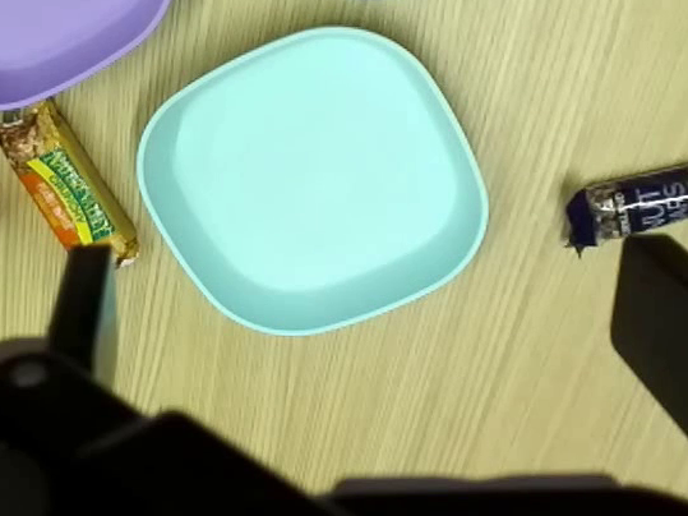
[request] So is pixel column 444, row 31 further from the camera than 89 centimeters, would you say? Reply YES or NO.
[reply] NO.
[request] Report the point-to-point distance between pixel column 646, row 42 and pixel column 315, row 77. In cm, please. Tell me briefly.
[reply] Straight-line distance, pixel column 646, row 42 to pixel column 315, row 77: 18.1 centimeters.
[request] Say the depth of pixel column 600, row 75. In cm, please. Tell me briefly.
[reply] Along the camera's viewing axis, pixel column 600, row 75 is 54.6 centimeters out.
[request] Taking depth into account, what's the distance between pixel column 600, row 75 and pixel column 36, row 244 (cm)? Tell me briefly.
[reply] Between pixel column 600, row 75 and pixel column 36, row 244, the distance is 36.2 centimeters.
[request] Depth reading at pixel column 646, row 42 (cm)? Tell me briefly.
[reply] Pixel column 646, row 42 appears at a camera distance of 53.7 centimeters.
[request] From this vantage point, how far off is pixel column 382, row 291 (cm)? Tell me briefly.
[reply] Pixel column 382, row 291 has a depth from the camera of 60.2 centimeters.
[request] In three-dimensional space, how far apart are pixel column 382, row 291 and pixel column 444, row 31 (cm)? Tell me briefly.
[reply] The distance from pixel column 382, row 291 to pixel column 444, row 31 is 16.8 centimeters.
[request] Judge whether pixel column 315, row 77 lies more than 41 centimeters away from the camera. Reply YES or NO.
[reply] YES.
